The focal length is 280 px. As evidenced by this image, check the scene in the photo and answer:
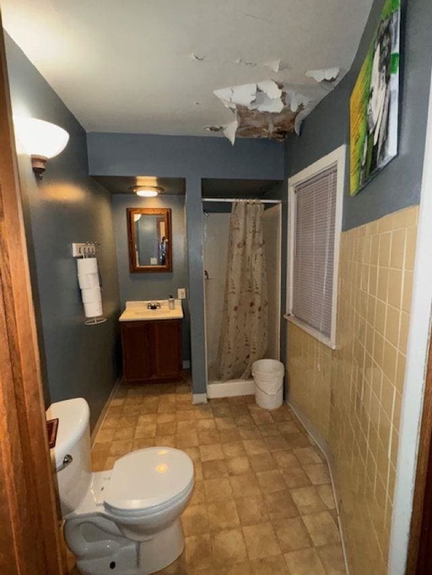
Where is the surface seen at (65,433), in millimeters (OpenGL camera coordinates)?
(-618, -600, -1127)

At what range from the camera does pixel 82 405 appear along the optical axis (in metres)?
1.31

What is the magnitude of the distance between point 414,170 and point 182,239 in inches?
99.6

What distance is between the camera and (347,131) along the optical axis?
5.01 feet

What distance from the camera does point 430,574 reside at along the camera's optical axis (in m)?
0.73

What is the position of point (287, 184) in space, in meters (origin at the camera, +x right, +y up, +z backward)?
(0.62, 0.90, -2.41)

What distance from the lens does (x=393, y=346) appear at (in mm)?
873

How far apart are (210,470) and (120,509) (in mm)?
797

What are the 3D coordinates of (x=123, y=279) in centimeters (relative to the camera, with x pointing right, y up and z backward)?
(-105, 9, -314)

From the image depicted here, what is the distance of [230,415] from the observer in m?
2.41

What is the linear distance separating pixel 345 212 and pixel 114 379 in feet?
8.60

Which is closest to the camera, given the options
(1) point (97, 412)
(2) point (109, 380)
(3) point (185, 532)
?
(3) point (185, 532)

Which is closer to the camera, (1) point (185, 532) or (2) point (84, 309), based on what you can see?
(1) point (185, 532)

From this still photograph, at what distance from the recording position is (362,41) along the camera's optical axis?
4.17 ft

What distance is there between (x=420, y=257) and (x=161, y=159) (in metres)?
2.15

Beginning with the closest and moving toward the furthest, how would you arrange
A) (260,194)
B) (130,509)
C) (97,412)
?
1. (130,509)
2. (97,412)
3. (260,194)

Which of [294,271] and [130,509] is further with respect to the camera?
[294,271]

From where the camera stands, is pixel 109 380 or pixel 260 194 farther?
pixel 260 194

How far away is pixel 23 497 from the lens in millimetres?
561

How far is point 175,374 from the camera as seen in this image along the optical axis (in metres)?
2.88

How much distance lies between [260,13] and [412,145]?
2.89 ft

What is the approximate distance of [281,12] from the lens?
113 centimetres

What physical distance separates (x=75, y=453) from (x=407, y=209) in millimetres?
1527
